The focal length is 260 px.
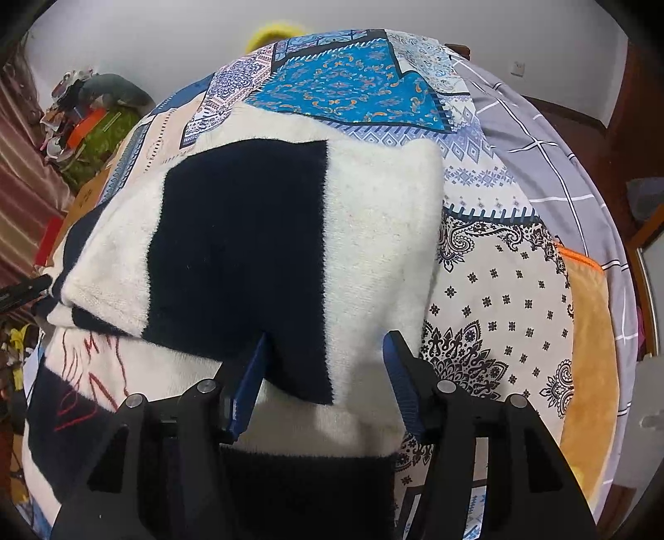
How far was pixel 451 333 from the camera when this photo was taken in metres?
0.145

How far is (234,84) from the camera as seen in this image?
381 millimetres

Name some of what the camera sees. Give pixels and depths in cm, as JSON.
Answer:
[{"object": "folded sleeve", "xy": [291, 249], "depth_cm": 11.3}]

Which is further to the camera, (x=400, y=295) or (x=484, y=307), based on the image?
(x=484, y=307)

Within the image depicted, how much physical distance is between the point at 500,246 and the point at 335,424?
0.541 feet

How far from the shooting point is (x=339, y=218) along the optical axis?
0.379 feet

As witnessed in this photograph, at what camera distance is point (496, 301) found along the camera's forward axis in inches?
5.68

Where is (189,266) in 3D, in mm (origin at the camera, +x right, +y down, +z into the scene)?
(-64, -5, 109)

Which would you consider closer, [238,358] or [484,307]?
[238,358]

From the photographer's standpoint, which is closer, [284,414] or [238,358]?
[238,358]

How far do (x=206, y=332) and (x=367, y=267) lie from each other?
0.262 feet

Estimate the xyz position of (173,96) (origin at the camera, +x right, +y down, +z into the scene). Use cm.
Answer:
(-42.7, -50.6, 50.0)

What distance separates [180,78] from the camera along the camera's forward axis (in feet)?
3.163

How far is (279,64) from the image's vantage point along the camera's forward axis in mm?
364

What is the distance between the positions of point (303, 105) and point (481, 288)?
0.264 meters

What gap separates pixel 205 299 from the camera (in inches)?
4.28

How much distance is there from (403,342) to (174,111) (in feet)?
2.157

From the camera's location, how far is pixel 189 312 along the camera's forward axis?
4.22 inches
